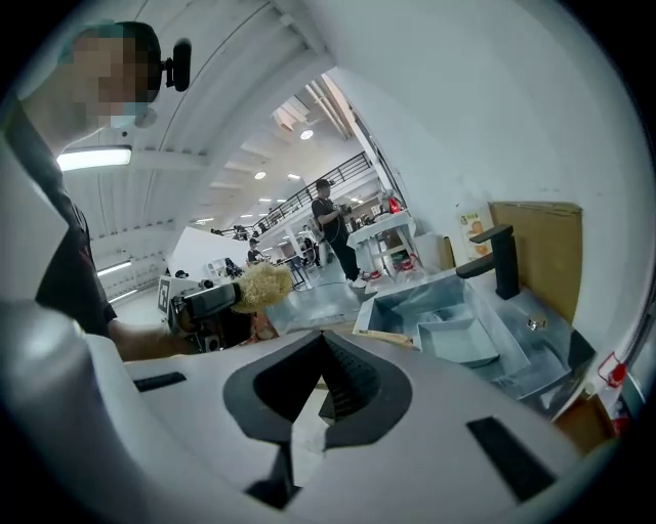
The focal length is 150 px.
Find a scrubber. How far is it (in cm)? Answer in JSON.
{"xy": [260, 285], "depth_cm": 16.3}
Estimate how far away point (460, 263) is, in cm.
83.2
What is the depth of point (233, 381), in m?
0.047
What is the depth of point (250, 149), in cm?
449.6
